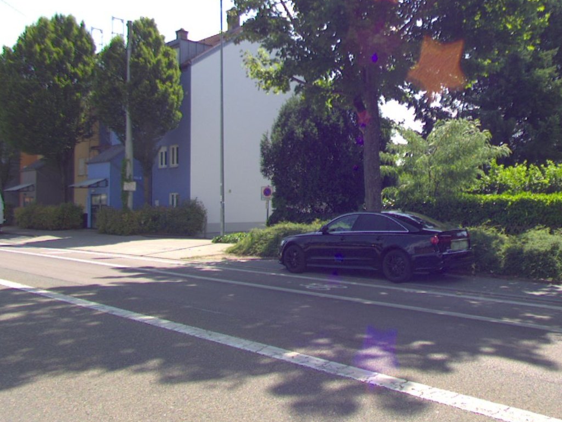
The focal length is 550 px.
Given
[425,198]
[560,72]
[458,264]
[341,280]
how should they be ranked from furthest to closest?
[560,72] → [425,198] → [341,280] → [458,264]

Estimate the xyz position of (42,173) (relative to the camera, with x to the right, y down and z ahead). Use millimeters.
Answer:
(-16856, -2624, 41413)

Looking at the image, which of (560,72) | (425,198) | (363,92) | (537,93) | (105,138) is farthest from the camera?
(105,138)

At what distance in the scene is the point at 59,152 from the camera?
1408 inches

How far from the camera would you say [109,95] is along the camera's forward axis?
29.0m

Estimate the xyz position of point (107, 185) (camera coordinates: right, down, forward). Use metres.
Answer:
(-9.78, -1.45, 32.78)

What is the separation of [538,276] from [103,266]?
35.1 ft

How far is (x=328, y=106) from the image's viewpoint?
1878 centimetres

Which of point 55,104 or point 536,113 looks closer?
point 536,113

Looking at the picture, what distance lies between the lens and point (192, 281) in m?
11.5

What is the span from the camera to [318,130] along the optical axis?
21156 mm

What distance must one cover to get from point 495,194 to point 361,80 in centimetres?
800

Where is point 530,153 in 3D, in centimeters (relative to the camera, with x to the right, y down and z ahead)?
(1340, -300, 2814)

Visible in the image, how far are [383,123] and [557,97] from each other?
17.6 m

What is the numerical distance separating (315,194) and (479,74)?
314 inches

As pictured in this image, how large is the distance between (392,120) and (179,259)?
7.83m

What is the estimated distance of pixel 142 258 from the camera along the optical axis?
18.5m

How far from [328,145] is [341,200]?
215cm

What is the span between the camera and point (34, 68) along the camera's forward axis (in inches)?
1388

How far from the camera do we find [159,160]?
111 ft

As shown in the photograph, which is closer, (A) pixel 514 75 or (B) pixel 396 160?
(B) pixel 396 160

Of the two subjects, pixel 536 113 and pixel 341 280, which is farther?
pixel 536 113

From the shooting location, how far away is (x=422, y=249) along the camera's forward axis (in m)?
10.6
